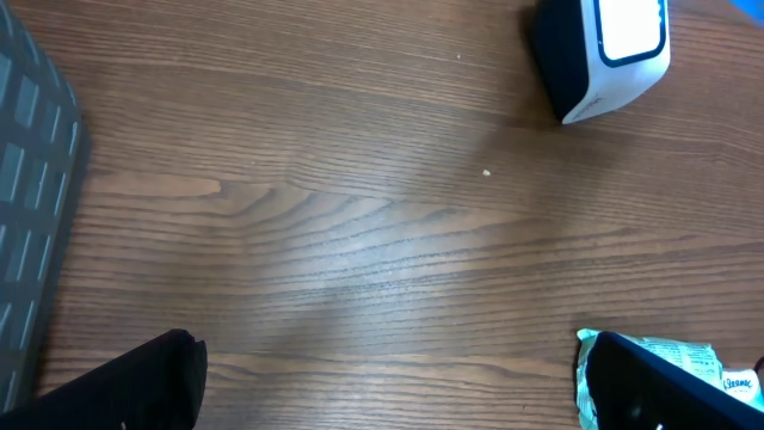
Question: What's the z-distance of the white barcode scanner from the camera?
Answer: About 30.1 centimetres

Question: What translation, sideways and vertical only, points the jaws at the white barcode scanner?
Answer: Right: 16.9 centimetres; up: 6.6 centimetres

